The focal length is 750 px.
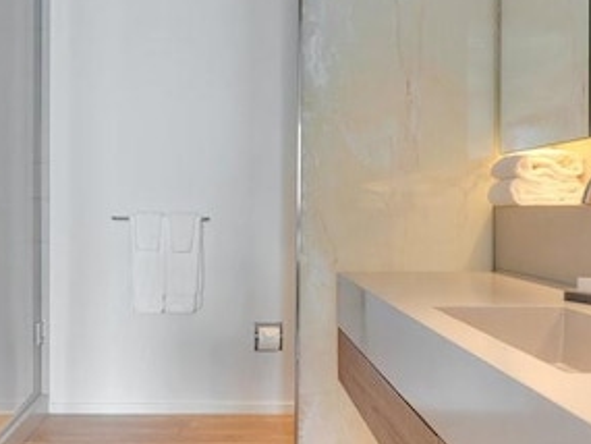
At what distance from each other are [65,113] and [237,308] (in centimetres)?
114

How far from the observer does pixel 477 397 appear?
2.96ft

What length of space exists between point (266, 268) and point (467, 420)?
243 cm

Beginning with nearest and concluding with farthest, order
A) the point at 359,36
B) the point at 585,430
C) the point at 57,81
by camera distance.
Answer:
the point at 585,430
the point at 359,36
the point at 57,81

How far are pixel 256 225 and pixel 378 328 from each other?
180 cm

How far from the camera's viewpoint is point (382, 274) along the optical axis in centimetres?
217

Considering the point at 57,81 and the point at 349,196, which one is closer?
the point at 349,196

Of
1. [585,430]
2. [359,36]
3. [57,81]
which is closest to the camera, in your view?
[585,430]

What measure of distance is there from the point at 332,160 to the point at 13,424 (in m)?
1.63

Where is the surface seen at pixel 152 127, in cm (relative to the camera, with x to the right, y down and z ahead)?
(-63, -41, 330)

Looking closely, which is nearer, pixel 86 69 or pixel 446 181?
pixel 446 181

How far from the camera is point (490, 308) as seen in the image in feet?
4.71

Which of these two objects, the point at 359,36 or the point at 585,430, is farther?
the point at 359,36

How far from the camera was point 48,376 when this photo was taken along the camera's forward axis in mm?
3302

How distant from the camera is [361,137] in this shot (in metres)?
2.33

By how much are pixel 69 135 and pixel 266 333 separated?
48.0 inches

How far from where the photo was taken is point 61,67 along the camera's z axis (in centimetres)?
328

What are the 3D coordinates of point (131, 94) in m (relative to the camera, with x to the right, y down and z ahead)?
(-0.71, -0.56, 3.30)

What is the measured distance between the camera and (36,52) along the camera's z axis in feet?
10.5

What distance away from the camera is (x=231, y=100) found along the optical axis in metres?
3.31

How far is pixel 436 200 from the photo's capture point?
234 cm

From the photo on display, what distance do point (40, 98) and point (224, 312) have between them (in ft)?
3.99

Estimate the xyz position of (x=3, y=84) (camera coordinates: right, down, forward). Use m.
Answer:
(-1.13, -0.53, 2.92)
